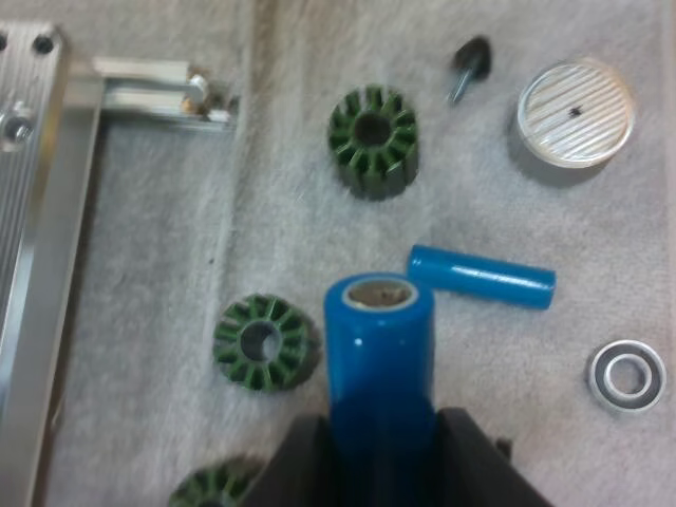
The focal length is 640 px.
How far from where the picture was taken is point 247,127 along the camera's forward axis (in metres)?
0.306

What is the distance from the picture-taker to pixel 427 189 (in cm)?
29.7

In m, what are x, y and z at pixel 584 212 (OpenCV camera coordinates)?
(0.104, -0.024, 0.289)

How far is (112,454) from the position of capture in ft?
0.943

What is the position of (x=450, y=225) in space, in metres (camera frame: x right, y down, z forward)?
(0.045, -0.018, 0.293)

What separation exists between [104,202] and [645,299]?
0.250 m

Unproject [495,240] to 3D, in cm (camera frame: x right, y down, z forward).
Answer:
(6.5, -1.2, 29.0)

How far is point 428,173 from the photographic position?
11.73 inches

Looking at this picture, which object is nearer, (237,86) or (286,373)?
(286,373)

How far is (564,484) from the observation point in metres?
0.269

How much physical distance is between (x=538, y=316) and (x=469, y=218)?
53mm

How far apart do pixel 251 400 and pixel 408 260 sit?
0.094 meters

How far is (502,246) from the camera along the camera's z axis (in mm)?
290

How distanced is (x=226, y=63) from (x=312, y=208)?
0.276 ft

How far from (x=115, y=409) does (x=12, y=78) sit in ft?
0.480

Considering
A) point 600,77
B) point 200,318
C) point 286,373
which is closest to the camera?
point 286,373

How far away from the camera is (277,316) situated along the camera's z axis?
26.0 cm

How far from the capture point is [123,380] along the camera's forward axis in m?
0.293

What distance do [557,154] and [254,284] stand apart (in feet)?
0.471

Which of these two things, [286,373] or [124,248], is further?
[124,248]

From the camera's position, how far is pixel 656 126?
294mm

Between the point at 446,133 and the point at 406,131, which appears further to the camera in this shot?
the point at 446,133

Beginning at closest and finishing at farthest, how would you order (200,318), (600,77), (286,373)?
(286,373), (600,77), (200,318)
